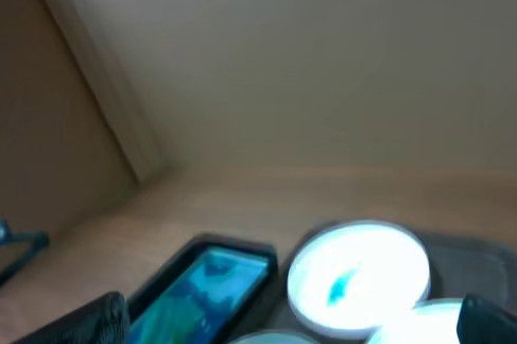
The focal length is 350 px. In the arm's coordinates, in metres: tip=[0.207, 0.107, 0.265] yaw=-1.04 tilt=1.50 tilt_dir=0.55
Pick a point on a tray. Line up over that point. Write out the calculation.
Tray: at (477, 268)
Where the gripper would land: below the picture
Gap right in the picture ≈ 0.160 m
Gap up in the picture ≈ 0.259 m
Picture right, in the arm's axes = (cos(yaw), sin(yaw)) = (cos(-1.04), sin(-1.04)) = (0.506, -0.862)
Picture up, in the arm's axes = (-sin(yaw), cos(yaw)) = (0.862, 0.506)
Move = gap right × picture right + gap up × picture up = 0.160 × (0.506, -0.862) + 0.259 × (0.862, 0.506) = (0.304, -0.007) m
Goal = tip + move = (0.207, 0.107) + (0.304, -0.007) = (0.511, 0.100) m
Length of the move = √(0.304² + (-0.007)²) = 0.304 m
Lined up already (within 0.02 m)? 0.304 ≥ 0.02, so no
